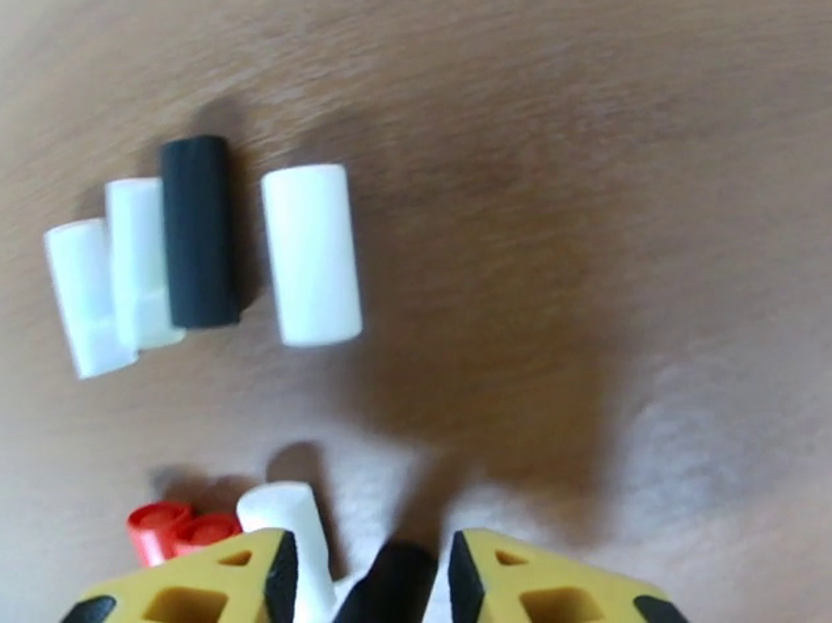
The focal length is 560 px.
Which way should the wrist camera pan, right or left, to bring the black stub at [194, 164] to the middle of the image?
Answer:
left
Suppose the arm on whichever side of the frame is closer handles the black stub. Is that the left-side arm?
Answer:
yes
